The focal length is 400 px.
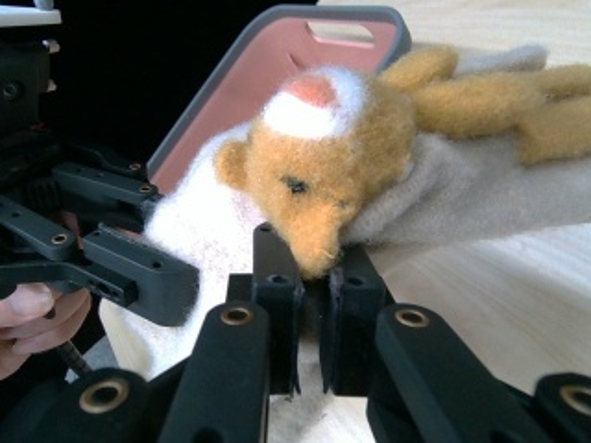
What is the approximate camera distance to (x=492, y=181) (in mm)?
107

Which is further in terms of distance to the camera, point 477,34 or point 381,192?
point 477,34

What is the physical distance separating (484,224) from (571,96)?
0.047 m

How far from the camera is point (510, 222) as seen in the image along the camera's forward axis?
11.5 centimetres

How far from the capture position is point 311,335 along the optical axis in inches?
3.69

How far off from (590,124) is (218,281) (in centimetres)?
10.9

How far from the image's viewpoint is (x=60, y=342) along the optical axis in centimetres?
19.7

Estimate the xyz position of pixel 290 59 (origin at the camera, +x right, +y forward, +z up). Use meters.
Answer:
(-0.006, 0.423, 0.170)

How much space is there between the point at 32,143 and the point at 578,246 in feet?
0.959

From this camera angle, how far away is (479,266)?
26.6cm

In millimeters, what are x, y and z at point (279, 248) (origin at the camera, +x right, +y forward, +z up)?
(-4, 92, -6)

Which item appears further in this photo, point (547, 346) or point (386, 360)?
point (547, 346)

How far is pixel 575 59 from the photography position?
11.47 inches

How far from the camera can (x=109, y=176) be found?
6.63 inches

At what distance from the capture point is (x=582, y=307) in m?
0.228

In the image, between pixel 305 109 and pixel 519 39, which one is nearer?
pixel 305 109

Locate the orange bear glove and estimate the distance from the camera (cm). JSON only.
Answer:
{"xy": [331, 174], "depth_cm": 8.6}
